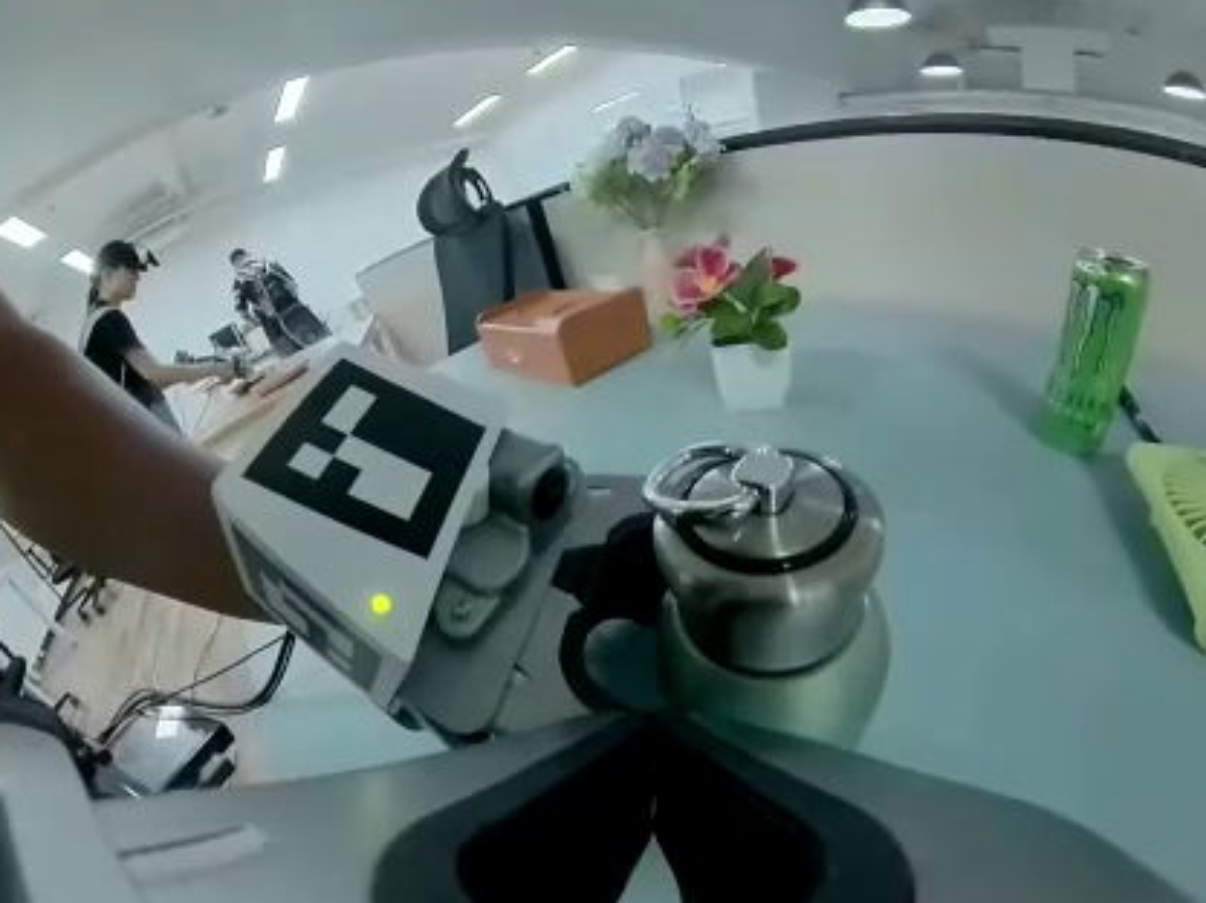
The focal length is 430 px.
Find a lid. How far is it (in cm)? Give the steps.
Location: (762, 510)
Opposite edges: (655, 509), (857, 509)
Apparent size = 857 − 655 = 202 px
True size ≈ 4.4 cm
Depth = focal length × true size ÷ apparent size = 430 × 4.4 ÷ 202 = 9.4 cm
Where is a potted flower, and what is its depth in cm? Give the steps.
Location: (744, 305)
Opposite edges: (666, 315), (784, 331)
Apparent size = √((784 − 666)² + (331 − 315)²) = 119 px
True size ≈ 9.5 cm
Depth = focal length × true size ÷ apparent size = 430 × 9.5 ÷ 119 = 34.3 cm
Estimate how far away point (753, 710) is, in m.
0.112
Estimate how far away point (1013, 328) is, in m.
0.450
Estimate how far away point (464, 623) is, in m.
0.114
